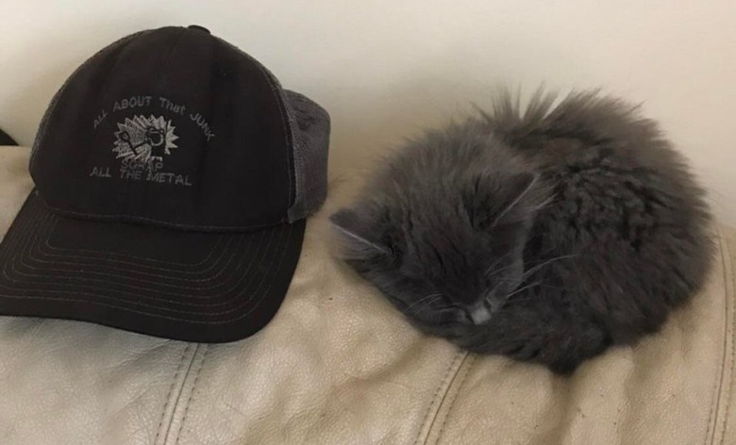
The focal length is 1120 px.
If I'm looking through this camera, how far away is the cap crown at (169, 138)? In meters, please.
0.713
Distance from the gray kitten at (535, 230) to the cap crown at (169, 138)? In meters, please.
0.242
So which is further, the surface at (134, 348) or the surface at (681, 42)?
surface at (681, 42)
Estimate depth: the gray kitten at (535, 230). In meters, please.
0.723
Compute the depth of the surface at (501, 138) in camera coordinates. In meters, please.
0.756
